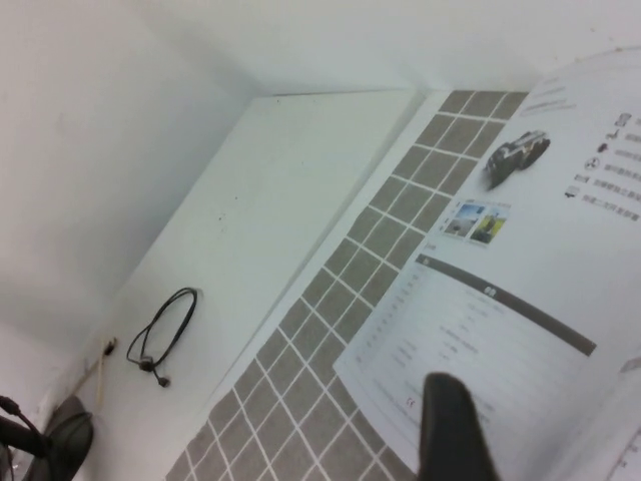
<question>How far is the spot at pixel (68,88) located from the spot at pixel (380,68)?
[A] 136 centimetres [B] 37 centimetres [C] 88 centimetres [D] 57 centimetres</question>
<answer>D</answer>
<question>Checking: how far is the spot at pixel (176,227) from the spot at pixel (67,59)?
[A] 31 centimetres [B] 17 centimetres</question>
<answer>A</answer>
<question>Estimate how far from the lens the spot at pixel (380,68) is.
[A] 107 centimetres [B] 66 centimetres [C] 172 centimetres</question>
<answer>B</answer>
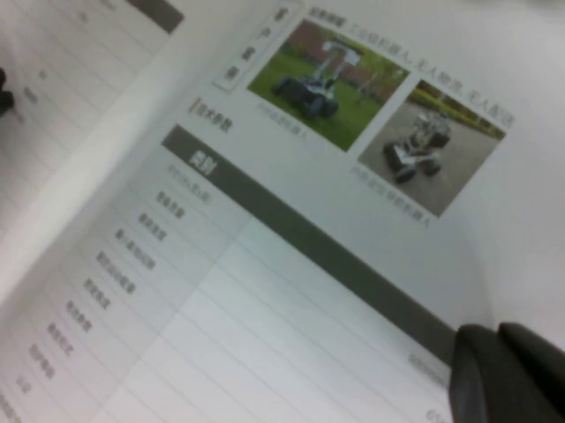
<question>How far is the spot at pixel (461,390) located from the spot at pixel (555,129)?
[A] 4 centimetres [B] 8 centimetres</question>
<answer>B</answer>
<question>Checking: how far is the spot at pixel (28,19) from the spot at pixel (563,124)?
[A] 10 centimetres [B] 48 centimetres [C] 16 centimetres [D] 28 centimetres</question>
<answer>C</answer>
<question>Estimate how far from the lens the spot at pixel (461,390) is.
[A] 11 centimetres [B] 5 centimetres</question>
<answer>A</answer>
